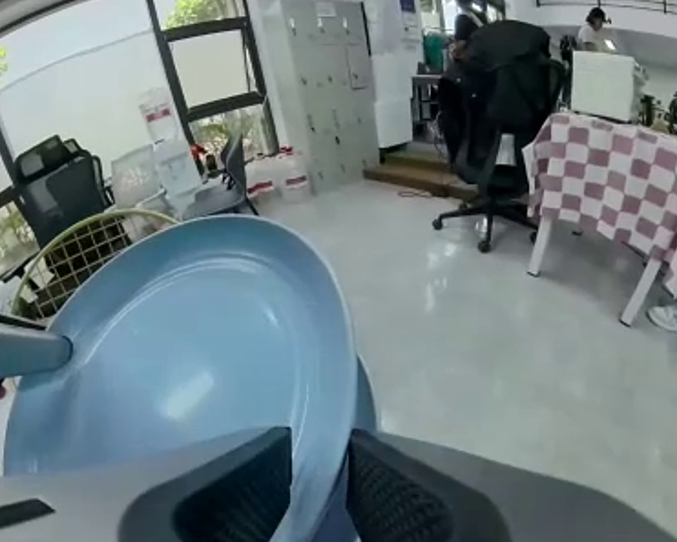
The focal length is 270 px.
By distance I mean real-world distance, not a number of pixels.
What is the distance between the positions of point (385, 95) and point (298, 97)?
1.013 metres

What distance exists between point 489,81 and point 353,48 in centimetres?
189.7

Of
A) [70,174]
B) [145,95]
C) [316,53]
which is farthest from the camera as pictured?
[316,53]

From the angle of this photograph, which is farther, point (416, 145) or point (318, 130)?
point (416, 145)

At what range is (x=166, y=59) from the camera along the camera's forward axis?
1.998 m

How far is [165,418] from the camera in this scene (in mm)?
130

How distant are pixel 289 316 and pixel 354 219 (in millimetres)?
1976

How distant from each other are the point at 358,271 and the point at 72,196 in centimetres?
161.5

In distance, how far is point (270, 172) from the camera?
2498 millimetres

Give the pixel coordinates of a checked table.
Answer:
(624, 185)

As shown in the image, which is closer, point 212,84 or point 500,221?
point 500,221

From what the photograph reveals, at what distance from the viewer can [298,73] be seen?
2.155 m

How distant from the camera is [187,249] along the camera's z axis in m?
0.172

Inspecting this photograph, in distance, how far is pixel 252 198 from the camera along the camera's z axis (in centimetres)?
258.0

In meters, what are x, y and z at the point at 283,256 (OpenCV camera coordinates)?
(-0.031, -0.008, 0.153)

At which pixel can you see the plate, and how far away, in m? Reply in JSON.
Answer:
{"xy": [177, 349], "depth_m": 0.148}

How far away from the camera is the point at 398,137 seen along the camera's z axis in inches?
117.05

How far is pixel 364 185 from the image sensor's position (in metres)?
2.744

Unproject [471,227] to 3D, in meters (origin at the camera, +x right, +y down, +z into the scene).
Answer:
(0.875, -0.295, 1.747)
